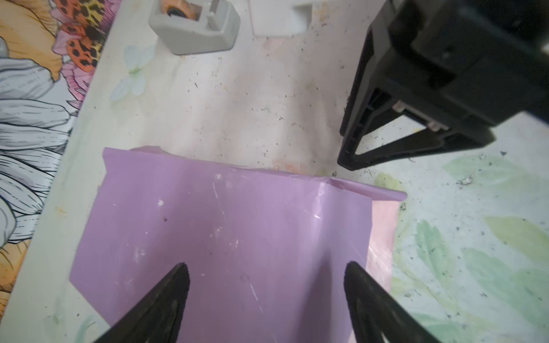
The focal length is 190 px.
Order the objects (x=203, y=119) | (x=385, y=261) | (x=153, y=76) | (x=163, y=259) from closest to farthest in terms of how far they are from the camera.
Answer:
(x=163, y=259) < (x=385, y=261) < (x=203, y=119) < (x=153, y=76)

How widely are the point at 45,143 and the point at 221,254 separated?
0.458 metres

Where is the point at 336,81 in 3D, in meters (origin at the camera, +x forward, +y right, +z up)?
(0.213, 0.076, 0.086)

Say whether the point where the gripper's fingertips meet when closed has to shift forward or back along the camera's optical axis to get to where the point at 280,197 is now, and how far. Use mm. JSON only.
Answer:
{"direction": "forward", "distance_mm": 31}

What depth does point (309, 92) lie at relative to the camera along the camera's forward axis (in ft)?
0.726

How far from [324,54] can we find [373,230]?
0.185 meters

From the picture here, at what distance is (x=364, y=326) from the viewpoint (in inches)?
3.16

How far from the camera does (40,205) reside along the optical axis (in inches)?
14.45

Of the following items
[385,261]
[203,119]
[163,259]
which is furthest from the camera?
[203,119]

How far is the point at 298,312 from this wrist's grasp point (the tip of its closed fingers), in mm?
35

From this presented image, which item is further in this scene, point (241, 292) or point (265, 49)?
point (265, 49)

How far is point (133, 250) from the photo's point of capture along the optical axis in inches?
6.18

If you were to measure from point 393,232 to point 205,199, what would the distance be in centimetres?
16.2

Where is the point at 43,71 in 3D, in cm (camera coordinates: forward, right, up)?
(34.4, -40.1, 15.6)

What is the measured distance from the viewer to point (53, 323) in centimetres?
27.8

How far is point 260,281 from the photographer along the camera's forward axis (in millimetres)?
119

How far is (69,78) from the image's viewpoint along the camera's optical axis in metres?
0.376

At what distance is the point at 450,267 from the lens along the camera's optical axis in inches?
6.00

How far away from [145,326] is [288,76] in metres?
0.237

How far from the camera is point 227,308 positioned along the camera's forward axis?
122 mm

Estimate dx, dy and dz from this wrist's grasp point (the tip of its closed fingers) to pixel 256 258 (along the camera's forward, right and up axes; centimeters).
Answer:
(2.9, -0.7, -0.5)

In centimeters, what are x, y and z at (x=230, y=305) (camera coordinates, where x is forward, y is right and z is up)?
(12.1, -2.3, -8.3)

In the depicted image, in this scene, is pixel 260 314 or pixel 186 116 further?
pixel 186 116

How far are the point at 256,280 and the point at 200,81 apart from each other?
258mm

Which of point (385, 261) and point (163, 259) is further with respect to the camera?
point (385, 261)

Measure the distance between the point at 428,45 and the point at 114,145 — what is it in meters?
0.393

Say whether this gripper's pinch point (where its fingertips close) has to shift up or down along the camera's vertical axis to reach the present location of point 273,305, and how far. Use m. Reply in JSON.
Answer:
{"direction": "down", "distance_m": 0.026}
